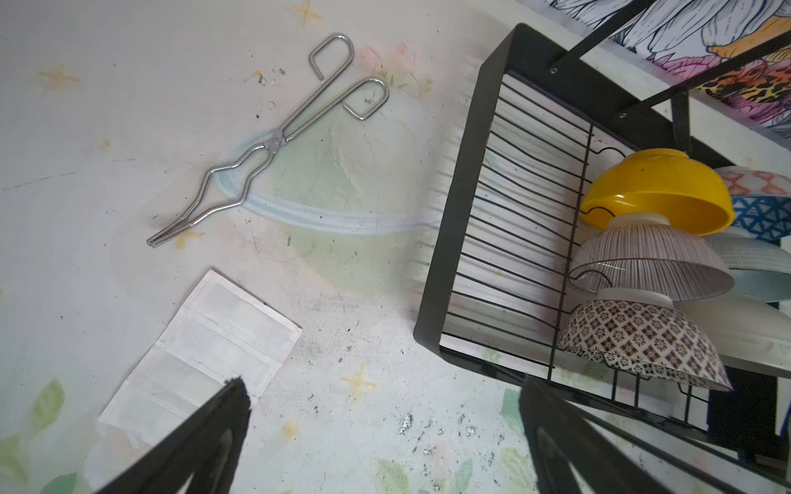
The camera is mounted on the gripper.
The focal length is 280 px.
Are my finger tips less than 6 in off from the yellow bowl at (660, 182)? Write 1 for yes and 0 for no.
0

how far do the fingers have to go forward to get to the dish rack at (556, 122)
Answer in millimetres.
roughly 295 mm

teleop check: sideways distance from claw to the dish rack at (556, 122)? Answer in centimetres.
right 20.9 cm

